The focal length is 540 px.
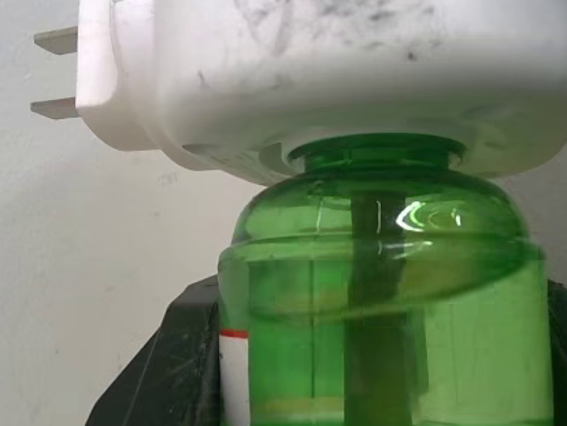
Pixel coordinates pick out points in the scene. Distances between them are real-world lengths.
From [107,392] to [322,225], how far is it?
33 mm

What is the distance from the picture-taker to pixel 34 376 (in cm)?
19.2

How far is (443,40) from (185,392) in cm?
4.8

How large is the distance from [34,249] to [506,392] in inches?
6.80

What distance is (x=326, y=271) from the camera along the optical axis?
61mm

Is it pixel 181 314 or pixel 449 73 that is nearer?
pixel 449 73

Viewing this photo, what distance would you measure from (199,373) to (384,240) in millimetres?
28

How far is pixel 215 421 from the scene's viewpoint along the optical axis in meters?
0.068

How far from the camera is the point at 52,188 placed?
0.646 feet

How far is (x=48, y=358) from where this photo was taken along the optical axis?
0.195 metres

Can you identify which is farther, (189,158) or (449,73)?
(189,158)

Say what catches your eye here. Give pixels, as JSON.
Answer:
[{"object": "green liquid bottle", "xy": [385, 334]}]

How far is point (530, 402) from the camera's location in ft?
0.197

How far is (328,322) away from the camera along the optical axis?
0.061 metres

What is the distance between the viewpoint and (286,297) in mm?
62

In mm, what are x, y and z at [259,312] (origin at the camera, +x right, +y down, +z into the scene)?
(-3, 12, 64)

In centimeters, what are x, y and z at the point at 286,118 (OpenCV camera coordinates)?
(0.0, -1.0, 5.9)
